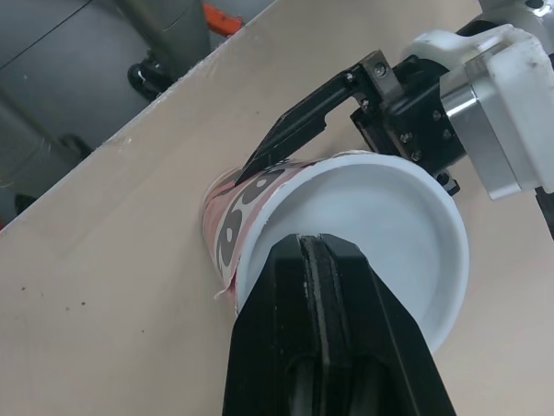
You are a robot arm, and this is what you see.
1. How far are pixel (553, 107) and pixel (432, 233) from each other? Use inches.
1.9 inches
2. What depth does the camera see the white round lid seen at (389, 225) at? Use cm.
10.6 centimetres
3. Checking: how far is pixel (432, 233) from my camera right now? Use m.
0.107 metres
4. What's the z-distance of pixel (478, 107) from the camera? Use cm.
10.6 centimetres
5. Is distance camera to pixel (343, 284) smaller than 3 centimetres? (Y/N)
N
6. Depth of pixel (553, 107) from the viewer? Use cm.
9.8 centimetres
